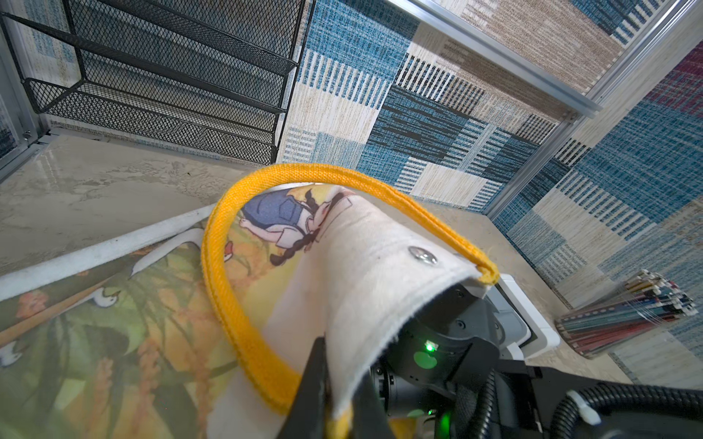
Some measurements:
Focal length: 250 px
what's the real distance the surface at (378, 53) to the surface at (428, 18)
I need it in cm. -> About 10.4 cm.
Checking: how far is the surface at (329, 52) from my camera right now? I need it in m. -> About 0.484 m.
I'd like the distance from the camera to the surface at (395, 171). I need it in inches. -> About 27.9 in.
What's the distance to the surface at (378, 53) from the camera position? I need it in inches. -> About 19.8 in.
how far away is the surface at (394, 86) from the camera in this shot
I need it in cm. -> About 55.3 cm.
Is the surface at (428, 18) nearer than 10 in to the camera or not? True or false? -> False.
